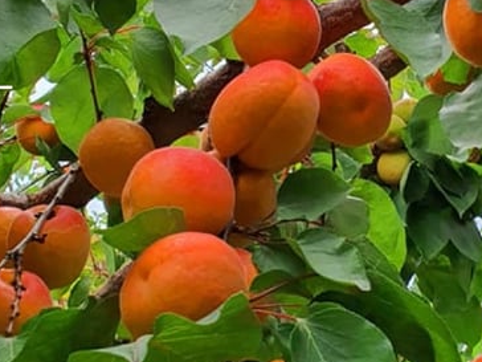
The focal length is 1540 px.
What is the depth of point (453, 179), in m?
1.137
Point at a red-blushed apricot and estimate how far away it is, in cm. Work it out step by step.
Pixel: (180, 280)
Edges: (121, 305), (237, 255)
Span in pixels = √((237 - 121)² + (305 - 255)²) = 126 px
Actual span ≈ 5.1 cm
Depth = focal length · actual span / span in pixels = 1540 · 5.1 / 126 = 62.3 cm
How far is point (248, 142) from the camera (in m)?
0.690
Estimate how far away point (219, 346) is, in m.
0.583
